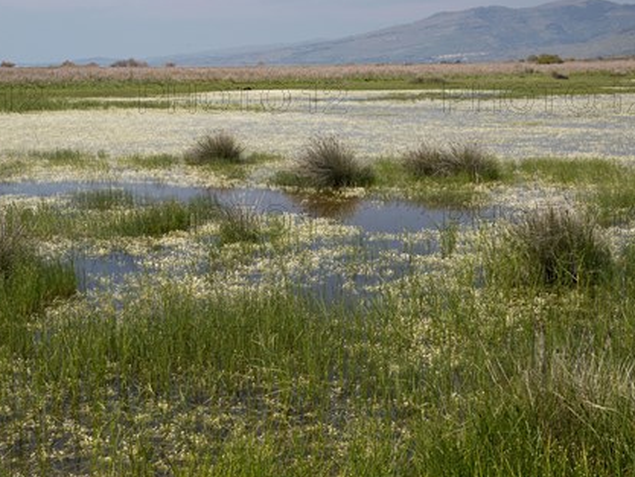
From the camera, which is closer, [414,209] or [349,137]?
[414,209]

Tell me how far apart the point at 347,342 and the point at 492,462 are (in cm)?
226

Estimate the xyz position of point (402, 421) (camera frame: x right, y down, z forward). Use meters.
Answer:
(0.49, 1.05, 4.46)

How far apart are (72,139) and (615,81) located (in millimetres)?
40383

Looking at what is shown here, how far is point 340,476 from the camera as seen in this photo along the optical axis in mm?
3374

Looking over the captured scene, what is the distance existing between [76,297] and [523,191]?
791cm

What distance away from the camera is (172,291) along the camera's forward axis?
6824 mm

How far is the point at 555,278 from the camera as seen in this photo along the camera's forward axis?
7302 mm

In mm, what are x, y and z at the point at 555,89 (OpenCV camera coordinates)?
(12909, -8110, 42823)

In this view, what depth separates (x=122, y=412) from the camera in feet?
15.0

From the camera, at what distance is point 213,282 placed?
735 centimetres

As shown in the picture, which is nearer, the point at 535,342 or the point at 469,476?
the point at 469,476

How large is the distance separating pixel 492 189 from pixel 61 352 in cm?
911

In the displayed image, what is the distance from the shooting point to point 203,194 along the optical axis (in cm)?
1278

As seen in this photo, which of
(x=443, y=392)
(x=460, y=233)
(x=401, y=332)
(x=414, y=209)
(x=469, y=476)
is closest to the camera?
(x=469, y=476)

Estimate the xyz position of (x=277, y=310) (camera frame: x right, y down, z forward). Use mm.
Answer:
(-311, 561, 6034)

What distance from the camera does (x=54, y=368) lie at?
5094mm

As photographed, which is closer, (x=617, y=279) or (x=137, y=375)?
(x=137, y=375)

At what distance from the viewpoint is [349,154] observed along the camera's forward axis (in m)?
13.8

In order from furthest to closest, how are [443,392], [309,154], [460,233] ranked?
[309,154] → [460,233] → [443,392]

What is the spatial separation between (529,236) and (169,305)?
3525mm

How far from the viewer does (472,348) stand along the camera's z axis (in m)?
5.18

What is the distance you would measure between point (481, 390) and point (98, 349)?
2584mm
